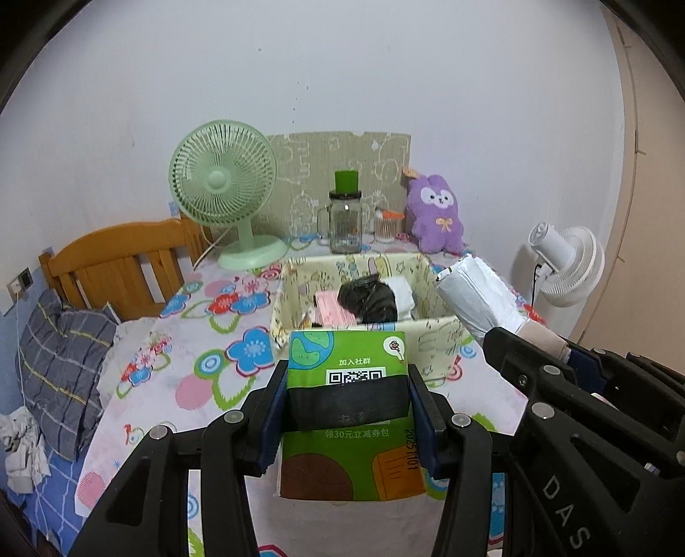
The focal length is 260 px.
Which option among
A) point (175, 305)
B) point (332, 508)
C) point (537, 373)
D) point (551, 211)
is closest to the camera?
point (537, 373)

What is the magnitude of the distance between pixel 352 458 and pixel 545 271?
86.2cm

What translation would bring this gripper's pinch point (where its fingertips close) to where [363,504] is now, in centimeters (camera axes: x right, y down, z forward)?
(1.6, 14.5, 4.9)

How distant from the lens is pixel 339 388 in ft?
0.31

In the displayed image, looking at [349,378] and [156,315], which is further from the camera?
[156,315]

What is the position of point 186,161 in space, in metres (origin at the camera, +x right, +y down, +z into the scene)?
(-0.289, -0.250, 0.368)

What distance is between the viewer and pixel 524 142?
57.4 centimetres

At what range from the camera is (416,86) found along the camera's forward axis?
0.49 metres

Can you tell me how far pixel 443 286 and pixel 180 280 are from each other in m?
0.82

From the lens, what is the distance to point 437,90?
500mm

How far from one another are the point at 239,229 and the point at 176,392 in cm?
39.9

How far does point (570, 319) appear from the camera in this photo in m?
1.04

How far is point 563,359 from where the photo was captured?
0.08 m

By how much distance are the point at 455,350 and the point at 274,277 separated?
376 millimetres

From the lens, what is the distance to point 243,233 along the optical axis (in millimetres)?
561

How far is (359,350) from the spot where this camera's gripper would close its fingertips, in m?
0.03

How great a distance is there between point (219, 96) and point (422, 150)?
0.55 metres

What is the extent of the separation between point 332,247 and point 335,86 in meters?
0.42

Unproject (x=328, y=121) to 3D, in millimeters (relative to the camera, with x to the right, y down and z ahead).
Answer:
(-42, -439, 545)

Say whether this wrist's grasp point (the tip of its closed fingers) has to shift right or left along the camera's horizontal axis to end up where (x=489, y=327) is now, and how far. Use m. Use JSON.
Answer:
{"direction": "right", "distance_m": 0.069}

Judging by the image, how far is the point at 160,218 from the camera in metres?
0.61

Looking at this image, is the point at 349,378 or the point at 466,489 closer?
the point at 466,489

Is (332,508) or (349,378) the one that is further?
(332,508)

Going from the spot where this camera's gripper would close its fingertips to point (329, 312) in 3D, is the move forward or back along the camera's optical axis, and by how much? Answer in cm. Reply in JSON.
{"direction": "forward", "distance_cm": 18.0}

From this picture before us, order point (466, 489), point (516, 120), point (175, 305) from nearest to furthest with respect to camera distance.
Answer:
point (466, 489) → point (175, 305) → point (516, 120)

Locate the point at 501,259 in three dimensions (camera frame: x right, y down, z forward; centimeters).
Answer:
(55.0, -13.9, 80.4)

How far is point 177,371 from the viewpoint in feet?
0.99
